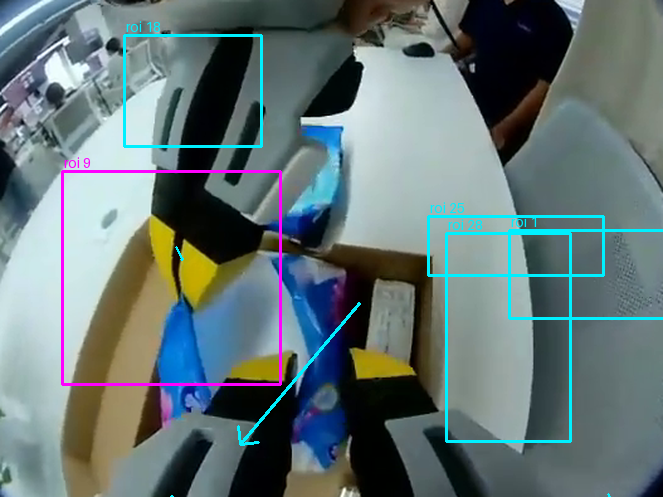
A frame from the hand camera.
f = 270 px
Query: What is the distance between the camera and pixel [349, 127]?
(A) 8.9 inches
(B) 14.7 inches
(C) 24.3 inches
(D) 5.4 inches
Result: (B) 14.7 inches
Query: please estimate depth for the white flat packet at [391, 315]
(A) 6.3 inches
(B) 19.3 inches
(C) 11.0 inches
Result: (A) 6.3 inches
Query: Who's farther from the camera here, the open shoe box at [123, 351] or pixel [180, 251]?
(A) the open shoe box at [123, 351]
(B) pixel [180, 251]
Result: (A) the open shoe box at [123, 351]
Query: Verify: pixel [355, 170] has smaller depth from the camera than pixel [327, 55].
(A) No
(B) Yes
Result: (A) No
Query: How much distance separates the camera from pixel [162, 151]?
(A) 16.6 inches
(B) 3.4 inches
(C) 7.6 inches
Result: (B) 3.4 inches
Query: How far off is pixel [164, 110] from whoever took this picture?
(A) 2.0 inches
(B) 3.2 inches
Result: (B) 3.2 inches
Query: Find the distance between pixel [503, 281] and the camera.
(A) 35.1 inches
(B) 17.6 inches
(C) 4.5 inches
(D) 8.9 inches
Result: (D) 8.9 inches
